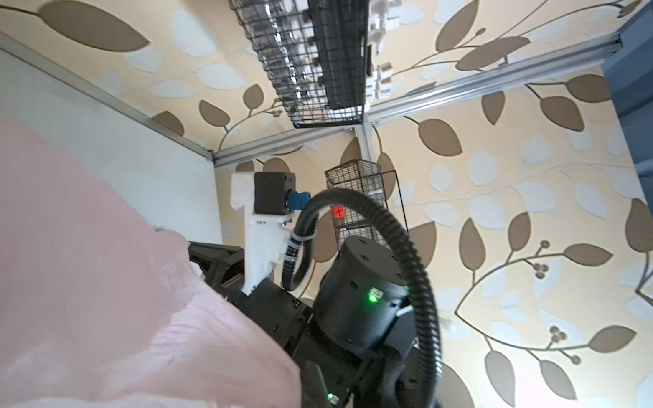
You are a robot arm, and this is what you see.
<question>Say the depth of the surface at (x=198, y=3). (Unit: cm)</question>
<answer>35.9 cm.</answer>
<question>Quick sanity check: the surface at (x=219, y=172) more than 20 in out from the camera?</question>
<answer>Yes.</answer>
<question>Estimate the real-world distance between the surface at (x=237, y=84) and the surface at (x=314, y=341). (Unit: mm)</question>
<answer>471 mm.</answer>
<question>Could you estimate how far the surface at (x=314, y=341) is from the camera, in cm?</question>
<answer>20.5 cm.</answer>
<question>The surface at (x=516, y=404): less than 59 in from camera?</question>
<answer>Yes.</answer>
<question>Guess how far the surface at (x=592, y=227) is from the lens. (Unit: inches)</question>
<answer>24.7 in.</answer>
